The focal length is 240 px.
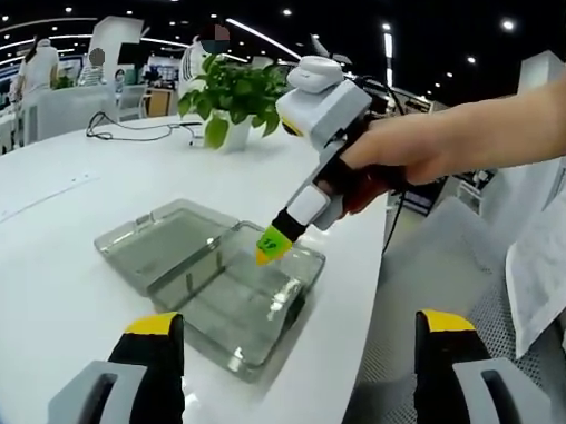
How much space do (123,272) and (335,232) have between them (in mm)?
346

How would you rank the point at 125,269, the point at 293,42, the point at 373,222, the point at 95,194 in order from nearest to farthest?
the point at 125,269 < the point at 95,194 < the point at 373,222 < the point at 293,42

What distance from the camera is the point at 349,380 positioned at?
0.574ft

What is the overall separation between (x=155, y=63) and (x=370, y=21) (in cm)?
462.9

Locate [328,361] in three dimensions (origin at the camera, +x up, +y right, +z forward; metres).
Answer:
(-0.146, 0.042, 0.193)

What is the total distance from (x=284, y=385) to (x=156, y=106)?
512.1 cm

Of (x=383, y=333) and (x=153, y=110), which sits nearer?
(x=383, y=333)

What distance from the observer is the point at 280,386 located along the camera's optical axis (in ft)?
0.534

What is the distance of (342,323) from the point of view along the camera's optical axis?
0.787 feet

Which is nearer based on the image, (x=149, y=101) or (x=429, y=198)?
(x=429, y=198)

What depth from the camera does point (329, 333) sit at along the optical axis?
0.225m

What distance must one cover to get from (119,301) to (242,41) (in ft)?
20.372

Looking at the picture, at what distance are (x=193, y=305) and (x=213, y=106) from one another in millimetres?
580

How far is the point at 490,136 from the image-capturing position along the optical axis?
136 millimetres

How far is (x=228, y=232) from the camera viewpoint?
276 millimetres

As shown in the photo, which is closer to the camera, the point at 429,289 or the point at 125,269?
the point at 125,269

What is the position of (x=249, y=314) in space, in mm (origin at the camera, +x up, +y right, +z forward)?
(-107, -37, 228)

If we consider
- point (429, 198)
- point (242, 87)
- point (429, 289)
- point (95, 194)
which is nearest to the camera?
point (429, 289)

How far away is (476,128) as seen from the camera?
0.460 ft

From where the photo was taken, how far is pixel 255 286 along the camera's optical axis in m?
0.265

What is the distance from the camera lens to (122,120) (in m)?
2.169

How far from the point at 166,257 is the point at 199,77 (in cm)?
61.9

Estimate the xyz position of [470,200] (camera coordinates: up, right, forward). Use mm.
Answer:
(122, 1994, 1916)
